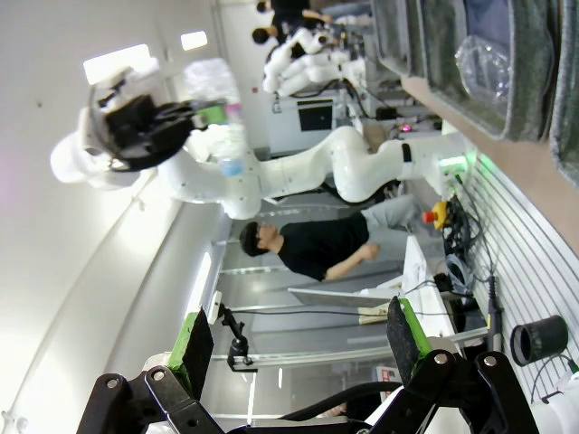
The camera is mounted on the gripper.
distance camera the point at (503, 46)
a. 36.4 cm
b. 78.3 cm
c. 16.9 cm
a
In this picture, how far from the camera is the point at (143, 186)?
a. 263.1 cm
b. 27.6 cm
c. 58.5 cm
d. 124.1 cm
a
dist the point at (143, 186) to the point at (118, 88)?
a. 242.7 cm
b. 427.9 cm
a
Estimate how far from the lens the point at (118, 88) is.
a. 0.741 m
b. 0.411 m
b
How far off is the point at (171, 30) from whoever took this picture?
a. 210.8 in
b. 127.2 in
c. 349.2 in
b
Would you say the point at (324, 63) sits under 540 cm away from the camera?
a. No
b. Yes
b
